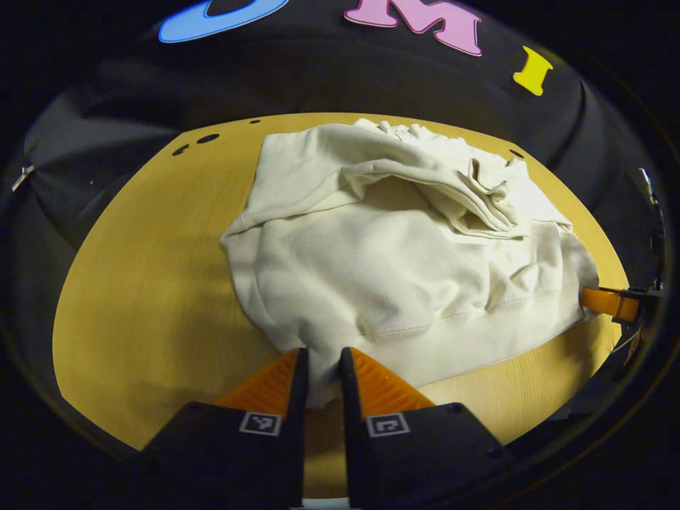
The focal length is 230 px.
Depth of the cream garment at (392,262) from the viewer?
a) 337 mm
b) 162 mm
b) 162 mm
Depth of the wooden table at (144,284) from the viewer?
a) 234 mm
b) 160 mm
b) 160 mm
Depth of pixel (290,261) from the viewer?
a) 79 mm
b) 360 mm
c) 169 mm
c) 169 mm
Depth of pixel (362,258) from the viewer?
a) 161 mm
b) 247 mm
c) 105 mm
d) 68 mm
a) 161 mm
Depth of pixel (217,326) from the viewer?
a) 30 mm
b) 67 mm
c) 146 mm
c) 146 mm
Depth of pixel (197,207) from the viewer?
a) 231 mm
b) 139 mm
a) 231 mm
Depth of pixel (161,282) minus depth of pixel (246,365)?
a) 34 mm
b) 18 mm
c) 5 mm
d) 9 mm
a) 34 mm
